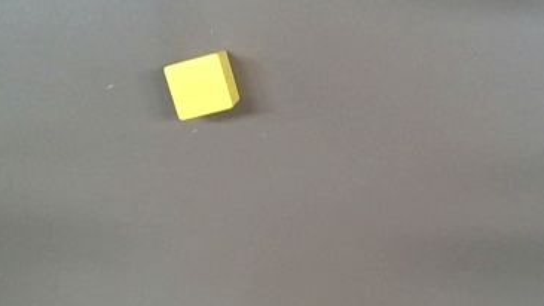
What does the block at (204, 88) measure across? 2.2 inches or so.
